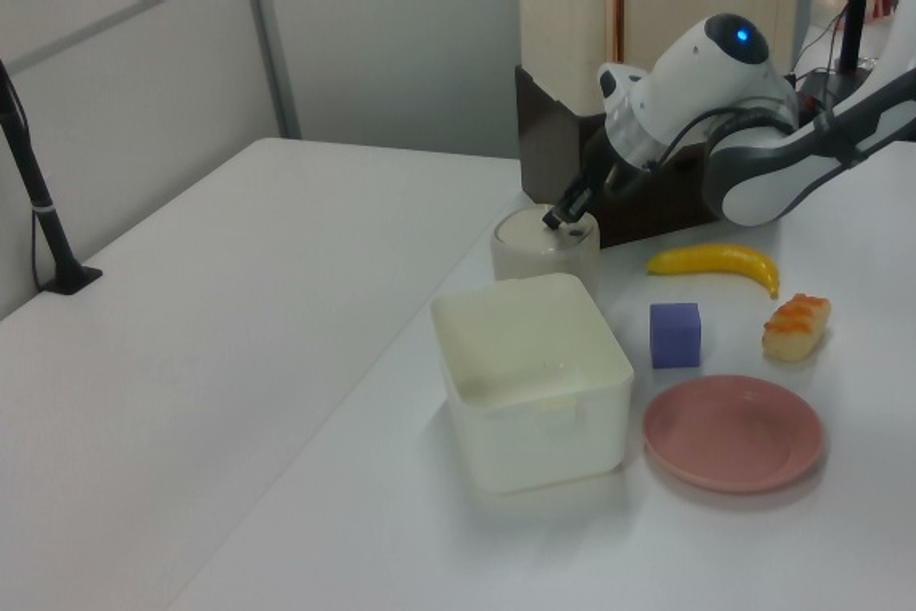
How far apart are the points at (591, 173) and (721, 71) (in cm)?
21.1
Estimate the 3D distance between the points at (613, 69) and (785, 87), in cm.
19.3
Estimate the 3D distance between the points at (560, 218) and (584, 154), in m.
0.112
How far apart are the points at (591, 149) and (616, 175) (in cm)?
4.3
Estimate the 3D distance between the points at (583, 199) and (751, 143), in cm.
22.9
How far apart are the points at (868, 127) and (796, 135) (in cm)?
6.9
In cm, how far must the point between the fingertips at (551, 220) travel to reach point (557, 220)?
2.6
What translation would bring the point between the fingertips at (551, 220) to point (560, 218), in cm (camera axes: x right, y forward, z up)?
1.1, -2.8, -0.3
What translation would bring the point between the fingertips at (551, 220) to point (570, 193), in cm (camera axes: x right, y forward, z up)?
2.1, -6.4, 2.3
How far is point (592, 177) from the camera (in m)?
1.146
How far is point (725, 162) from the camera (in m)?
1.010
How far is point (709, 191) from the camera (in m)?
1.032
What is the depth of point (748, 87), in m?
1.014
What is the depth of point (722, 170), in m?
1.007
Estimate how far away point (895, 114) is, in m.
0.929
